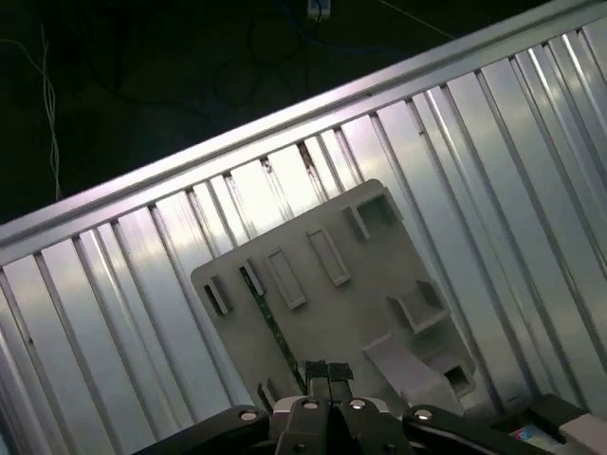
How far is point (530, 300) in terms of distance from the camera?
0.375 metres

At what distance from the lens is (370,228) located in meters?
0.365

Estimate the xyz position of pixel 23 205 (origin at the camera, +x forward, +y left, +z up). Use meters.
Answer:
(1.151, 0.863, 0.086)

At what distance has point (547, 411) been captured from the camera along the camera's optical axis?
337 millimetres

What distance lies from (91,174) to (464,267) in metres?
1.149

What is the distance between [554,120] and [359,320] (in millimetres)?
286

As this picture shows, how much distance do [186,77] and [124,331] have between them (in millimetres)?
1020

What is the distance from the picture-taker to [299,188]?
37.3 centimetres

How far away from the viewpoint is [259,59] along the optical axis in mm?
1183

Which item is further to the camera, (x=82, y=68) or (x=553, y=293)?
(x=82, y=68)

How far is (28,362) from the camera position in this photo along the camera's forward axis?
35.7 centimetres

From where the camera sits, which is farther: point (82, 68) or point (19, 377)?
point (82, 68)

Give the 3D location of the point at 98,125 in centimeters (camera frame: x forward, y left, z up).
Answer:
(116.3, 63.6, 33.6)

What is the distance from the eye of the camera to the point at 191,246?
36.8 cm

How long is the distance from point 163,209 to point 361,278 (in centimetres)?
20.5

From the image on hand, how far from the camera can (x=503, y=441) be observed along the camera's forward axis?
9.9 centimetres

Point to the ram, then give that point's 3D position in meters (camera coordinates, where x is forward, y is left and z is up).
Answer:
[271,323], at (0.347, 0.028, -0.084)
